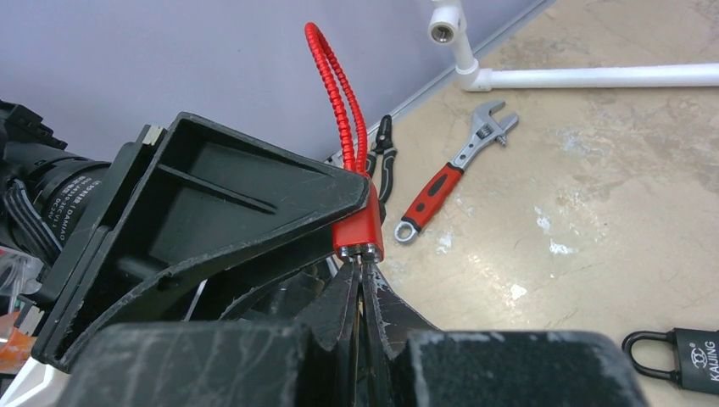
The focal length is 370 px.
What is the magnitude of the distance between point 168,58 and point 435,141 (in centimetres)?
38.8

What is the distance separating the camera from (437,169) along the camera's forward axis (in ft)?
1.795

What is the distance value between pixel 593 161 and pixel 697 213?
0.115 meters

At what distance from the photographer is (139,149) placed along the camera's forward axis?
0.490ft

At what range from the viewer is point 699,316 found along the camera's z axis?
347 mm

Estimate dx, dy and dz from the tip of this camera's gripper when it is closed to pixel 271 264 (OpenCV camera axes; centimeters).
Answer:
(-4.4, 0.1, 3.0)

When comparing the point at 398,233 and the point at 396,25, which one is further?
the point at 396,25

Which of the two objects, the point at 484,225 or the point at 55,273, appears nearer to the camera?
the point at 55,273

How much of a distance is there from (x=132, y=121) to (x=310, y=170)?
0.485 metres

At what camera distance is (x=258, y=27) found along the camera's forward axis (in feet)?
1.633

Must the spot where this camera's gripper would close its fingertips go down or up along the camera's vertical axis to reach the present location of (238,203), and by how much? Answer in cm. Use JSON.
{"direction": "up", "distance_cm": 2.8}

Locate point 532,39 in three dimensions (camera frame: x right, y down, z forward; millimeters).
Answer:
(263, -267, 577)

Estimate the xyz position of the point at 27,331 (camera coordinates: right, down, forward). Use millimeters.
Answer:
(-116, 42, 125)

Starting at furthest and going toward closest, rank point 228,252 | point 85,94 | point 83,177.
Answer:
point 85,94 → point 83,177 → point 228,252

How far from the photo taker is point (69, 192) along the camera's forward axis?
16.3cm

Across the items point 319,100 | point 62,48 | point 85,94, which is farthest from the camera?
point 319,100

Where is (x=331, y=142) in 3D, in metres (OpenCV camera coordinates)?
(-0.064, -0.122, 0.687)

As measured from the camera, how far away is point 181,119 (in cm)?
14.2

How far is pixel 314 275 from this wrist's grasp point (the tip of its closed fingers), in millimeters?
289

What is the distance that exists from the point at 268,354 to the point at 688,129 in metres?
0.558

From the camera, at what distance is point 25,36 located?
39.8 cm

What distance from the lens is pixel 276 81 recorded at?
0.561 meters

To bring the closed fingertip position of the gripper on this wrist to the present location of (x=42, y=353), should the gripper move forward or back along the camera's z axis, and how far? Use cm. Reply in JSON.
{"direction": "back", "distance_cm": 2.6}

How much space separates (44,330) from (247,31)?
46.8 cm

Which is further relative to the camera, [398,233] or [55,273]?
[398,233]

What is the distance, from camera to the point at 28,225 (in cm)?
16.2

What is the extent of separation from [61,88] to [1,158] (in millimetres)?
357
